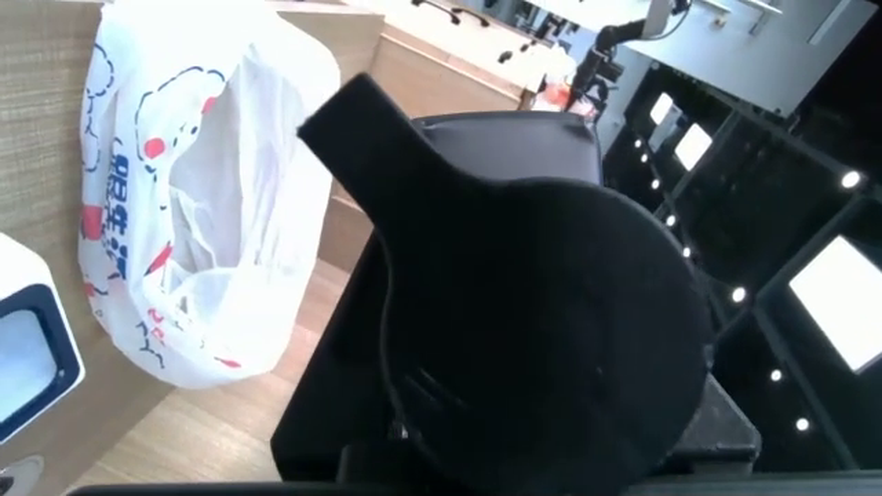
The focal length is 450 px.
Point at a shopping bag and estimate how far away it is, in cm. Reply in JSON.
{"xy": [193, 236], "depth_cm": 47.0}
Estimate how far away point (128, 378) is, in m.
0.486
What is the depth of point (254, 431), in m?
0.591
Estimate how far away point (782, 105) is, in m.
3.908
